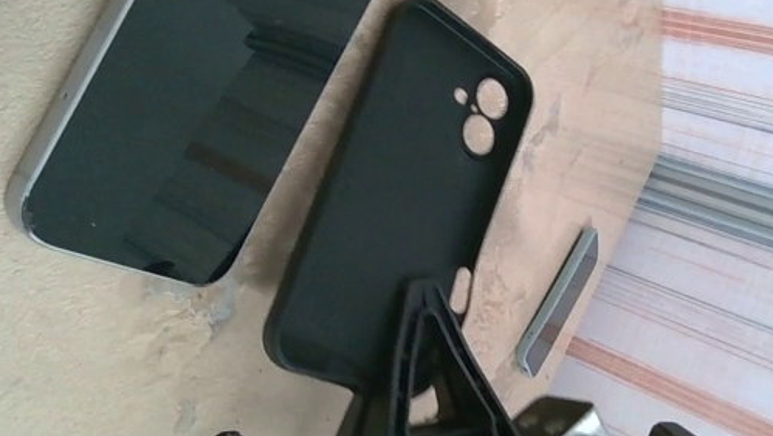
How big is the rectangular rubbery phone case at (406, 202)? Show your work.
Actual span: about 14.8 cm
Edges: (333, 382), (476, 32)
Span in pixels = sqrt((476 - 333)^2 + (382 - 32)^2) = 378 px
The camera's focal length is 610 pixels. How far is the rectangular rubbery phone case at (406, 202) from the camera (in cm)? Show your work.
Distance from the camera = focal length * actual span / span in pixels = 610 * 14.8 / 378 = 23.9 cm
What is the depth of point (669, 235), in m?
0.81
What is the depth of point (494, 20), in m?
0.30
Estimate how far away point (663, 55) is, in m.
0.61
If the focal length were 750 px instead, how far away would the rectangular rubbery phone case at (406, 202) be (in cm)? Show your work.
Distance from the camera = focal length * actual span / span in pixels = 750 * 14.8 / 378 = 29.4 cm
